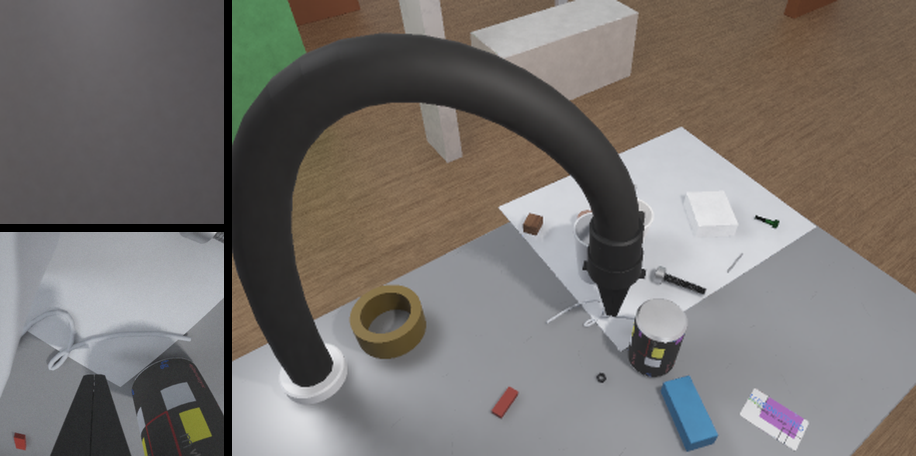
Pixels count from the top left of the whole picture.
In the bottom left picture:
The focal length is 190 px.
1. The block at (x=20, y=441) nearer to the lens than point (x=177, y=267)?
No.
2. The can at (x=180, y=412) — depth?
Approximately 4.9 inches.
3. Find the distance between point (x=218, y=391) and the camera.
The camera is 8.8 inches from point (x=218, y=391).
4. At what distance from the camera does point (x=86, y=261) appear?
Roughly 4.7 inches from the viewpoint.
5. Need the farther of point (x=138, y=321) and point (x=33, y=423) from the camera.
Probably point (x=33, y=423).
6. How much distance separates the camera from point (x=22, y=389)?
7.3 inches, roughly.
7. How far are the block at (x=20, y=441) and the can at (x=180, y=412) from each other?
Approximately 9.5 inches.
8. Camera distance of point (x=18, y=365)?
Looks like 6.6 inches.
